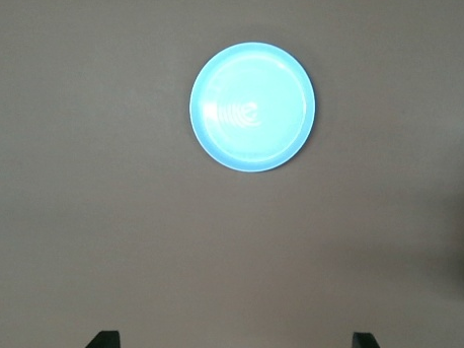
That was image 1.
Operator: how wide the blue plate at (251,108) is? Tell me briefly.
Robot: I'd put it at 18.9 centimeters.
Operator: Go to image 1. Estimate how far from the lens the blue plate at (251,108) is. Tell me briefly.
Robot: Roughly 58.6 centimeters.
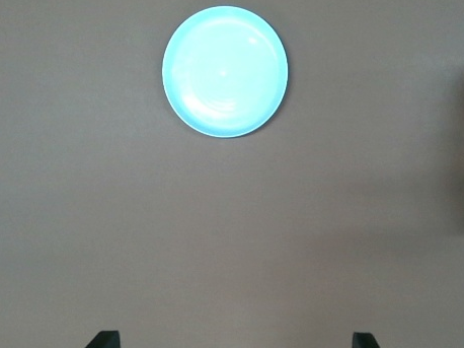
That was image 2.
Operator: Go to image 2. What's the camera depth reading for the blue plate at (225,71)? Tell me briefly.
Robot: 58.3 centimeters.
